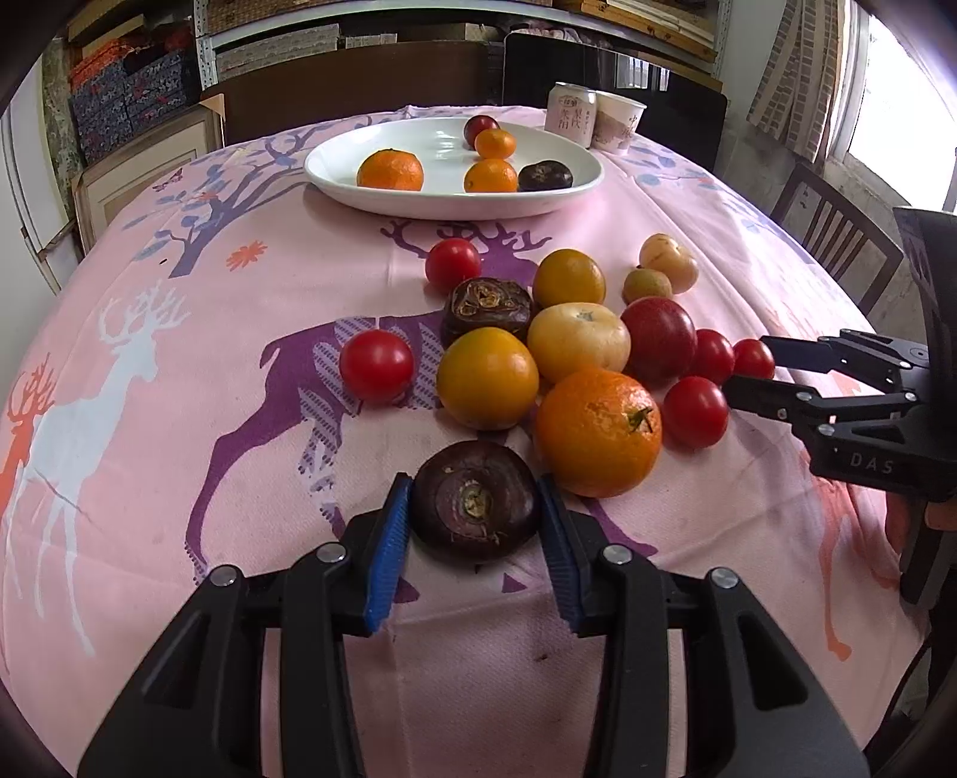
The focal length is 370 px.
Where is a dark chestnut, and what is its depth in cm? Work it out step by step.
Pixel: (473, 506)
Edges: (410, 509), (536, 493)
Size in pixels = sqrt((536 - 410)^2 + (509 - 493)^2) = 127 px
Actual size: about 3.9 cm
Depth = focal length * actual size / size in pixels = 370 * 3.9 / 127 = 11.4 cm
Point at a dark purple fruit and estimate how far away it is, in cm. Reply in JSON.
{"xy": [539, 176], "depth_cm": 24.4}
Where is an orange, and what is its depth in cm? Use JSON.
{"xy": [599, 422], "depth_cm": 10.6}
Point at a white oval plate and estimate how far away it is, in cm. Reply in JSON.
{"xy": [436, 141], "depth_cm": 33.3}
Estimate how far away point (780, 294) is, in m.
0.23
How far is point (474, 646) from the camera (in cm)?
9.5
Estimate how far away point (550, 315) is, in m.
0.14
